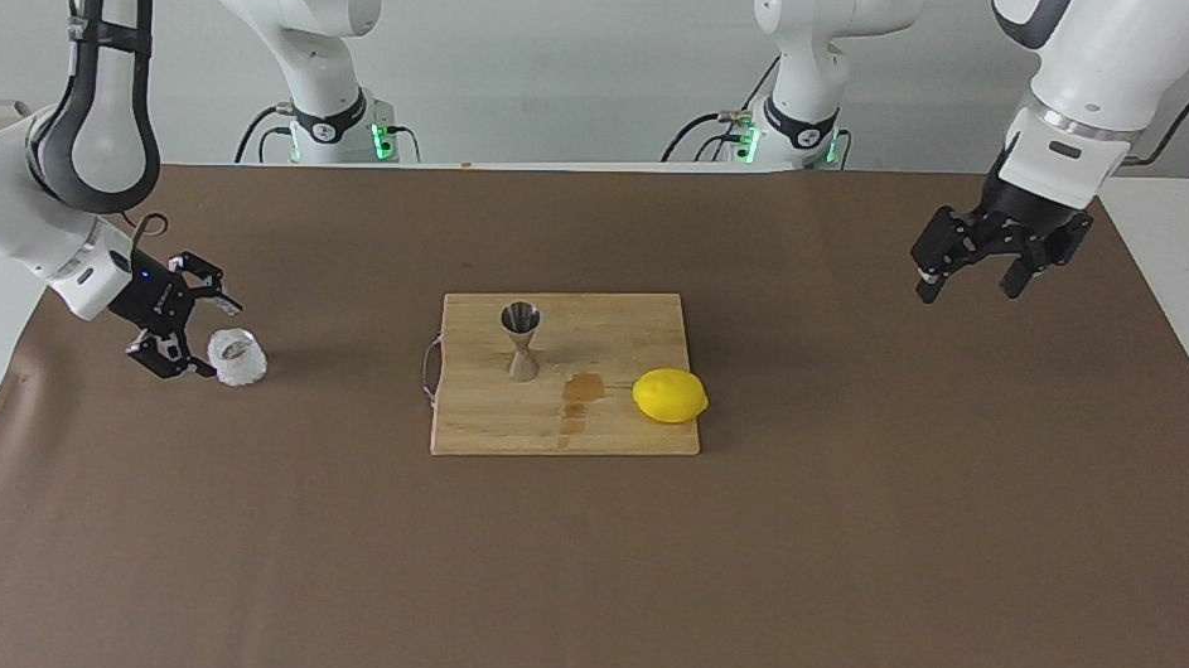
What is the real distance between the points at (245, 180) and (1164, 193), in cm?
147.6
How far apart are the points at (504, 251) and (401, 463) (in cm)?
36.1
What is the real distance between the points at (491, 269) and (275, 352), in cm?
32.0
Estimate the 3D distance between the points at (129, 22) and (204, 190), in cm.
51.5
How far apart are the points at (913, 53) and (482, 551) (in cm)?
159.6
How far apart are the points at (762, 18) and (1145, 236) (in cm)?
68.1
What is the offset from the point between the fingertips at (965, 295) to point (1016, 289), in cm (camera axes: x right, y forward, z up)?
4.5, -0.9, 0.6
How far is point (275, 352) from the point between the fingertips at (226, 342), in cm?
7.3
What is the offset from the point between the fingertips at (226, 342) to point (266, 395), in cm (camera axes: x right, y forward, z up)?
4.3, 2.1, -6.9
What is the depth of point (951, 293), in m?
1.108
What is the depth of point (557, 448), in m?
0.947
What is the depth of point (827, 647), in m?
0.828
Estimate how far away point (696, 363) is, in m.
1.034
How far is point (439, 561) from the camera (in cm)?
87.8
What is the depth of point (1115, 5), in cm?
53.2
